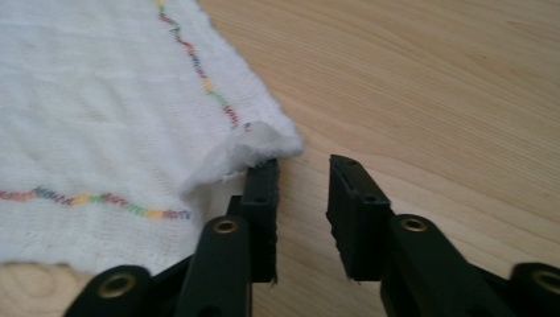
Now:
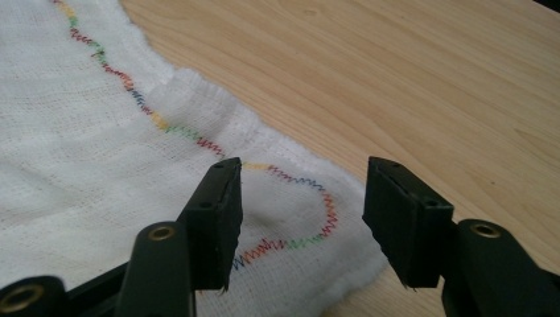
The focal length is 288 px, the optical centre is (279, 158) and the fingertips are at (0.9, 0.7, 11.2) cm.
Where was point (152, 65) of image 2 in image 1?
[210, 39]
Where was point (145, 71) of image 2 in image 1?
[205, 43]
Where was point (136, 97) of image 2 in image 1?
[195, 60]
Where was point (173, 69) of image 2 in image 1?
[225, 43]
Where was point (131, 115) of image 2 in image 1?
[188, 73]
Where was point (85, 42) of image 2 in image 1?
[168, 22]
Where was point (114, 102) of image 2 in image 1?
[179, 62]
